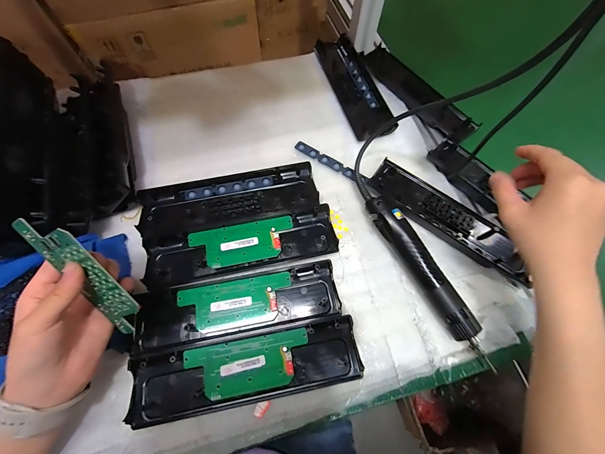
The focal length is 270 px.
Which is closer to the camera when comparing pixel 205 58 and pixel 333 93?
pixel 333 93

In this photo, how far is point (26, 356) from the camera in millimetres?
207

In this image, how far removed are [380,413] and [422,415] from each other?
16.7cm

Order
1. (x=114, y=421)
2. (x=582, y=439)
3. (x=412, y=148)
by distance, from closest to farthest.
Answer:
(x=582, y=439), (x=114, y=421), (x=412, y=148)

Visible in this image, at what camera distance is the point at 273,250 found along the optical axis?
0.35 meters

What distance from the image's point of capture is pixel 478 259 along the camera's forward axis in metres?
0.36

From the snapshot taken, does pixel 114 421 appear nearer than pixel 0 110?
Yes

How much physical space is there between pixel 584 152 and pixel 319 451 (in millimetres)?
1018

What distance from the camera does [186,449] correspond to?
27.3 centimetres

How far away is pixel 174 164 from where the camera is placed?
1.340ft

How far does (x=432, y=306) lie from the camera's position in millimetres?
324

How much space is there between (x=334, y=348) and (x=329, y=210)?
177 millimetres

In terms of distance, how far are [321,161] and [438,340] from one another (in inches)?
11.50

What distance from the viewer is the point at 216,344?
0.30m

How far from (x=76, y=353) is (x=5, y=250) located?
20.7 centimetres

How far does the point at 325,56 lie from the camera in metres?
0.52

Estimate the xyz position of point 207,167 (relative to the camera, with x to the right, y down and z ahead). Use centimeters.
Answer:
(-14.5, -9.2, 40.8)

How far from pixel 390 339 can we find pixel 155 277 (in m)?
0.30

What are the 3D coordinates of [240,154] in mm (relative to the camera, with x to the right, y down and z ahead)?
(-99, -115, 422)

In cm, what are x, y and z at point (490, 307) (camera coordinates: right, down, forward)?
(23.6, 10.1, 33.4)

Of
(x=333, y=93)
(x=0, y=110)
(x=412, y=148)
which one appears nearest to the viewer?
(x=0, y=110)

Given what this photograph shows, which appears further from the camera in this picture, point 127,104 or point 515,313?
point 127,104

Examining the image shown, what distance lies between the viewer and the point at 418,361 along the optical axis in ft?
1.03
